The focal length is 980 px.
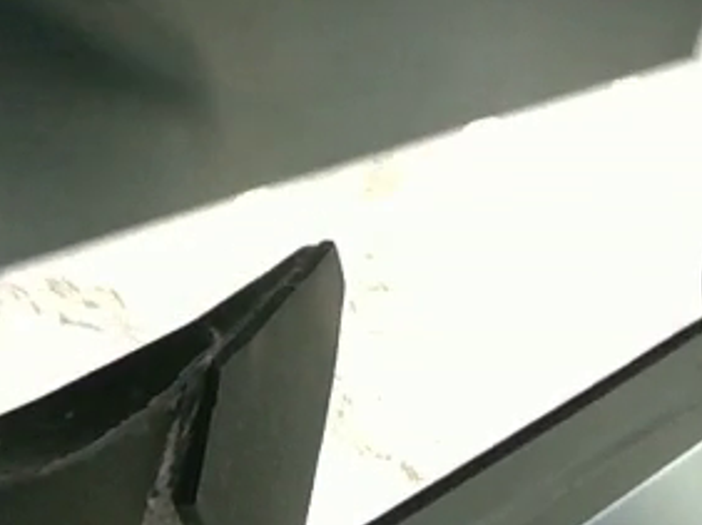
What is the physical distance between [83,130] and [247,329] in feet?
0.168

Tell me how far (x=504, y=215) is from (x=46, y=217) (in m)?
0.139

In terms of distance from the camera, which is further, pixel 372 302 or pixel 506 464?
pixel 506 464

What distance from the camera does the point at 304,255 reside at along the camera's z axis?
0.141 meters

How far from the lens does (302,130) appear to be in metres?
0.166

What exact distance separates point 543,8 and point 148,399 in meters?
0.113

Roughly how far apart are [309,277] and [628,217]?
192mm

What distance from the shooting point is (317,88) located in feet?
0.527

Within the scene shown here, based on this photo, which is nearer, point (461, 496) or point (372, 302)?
point (372, 302)

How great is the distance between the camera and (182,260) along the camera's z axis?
0.702 feet

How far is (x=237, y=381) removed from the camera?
10.6 cm

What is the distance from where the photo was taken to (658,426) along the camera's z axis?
44.3cm

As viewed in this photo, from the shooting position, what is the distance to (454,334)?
29.5 cm

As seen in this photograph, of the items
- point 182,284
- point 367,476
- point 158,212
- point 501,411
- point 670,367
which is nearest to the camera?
point 158,212

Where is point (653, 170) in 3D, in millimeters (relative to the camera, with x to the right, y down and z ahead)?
(92, -28, 288)

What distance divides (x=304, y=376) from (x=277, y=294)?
0.055 ft

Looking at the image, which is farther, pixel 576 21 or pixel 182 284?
pixel 182 284

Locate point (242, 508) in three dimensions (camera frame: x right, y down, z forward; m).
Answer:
(-0.011, 0.025, 0.109)

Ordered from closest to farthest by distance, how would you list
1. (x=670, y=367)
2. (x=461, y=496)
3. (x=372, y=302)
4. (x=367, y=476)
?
1. (x=372, y=302)
2. (x=367, y=476)
3. (x=461, y=496)
4. (x=670, y=367)

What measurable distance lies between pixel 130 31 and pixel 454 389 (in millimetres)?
207

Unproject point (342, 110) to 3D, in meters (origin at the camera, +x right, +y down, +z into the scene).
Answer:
(-0.001, -0.026, 0.167)

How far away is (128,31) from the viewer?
0.448 feet

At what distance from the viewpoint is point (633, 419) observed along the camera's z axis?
420 millimetres
